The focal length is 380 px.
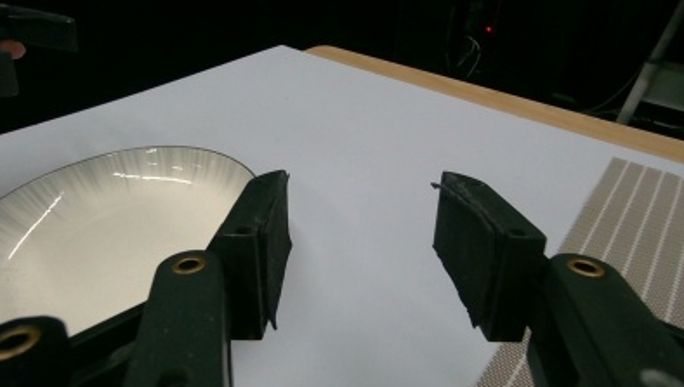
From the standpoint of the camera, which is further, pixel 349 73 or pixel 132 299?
pixel 349 73

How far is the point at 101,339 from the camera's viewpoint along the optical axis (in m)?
0.061

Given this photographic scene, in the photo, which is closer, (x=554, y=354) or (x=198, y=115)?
(x=554, y=354)

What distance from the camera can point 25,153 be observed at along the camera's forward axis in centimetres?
36.6

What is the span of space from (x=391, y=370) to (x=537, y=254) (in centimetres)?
15.1

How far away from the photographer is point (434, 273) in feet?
0.818

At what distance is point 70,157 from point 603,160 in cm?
50.7

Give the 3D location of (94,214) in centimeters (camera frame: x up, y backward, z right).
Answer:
(-1.5, -27.2, -18.3)

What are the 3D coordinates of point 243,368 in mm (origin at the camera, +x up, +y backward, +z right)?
(-93, -199, -52)

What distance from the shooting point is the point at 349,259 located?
260 millimetres

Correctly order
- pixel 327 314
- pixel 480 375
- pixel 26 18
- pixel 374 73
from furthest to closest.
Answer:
pixel 374 73 → pixel 26 18 → pixel 327 314 → pixel 480 375

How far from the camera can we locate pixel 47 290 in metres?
0.224

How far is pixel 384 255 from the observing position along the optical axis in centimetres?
26.1

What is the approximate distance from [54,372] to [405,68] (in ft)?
1.954

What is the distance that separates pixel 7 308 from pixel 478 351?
0.265 meters

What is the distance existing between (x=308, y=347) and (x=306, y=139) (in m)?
0.227

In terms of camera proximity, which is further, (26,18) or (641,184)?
(641,184)

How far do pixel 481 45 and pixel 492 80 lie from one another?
177mm

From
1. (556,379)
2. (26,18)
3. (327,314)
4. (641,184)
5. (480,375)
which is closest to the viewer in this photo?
(556,379)

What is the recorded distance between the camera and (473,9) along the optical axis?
1.722 metres

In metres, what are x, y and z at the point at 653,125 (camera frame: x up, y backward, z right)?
(0.254, -1.431, 1.164)

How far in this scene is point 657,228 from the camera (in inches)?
10.93

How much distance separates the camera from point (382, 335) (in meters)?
0.215
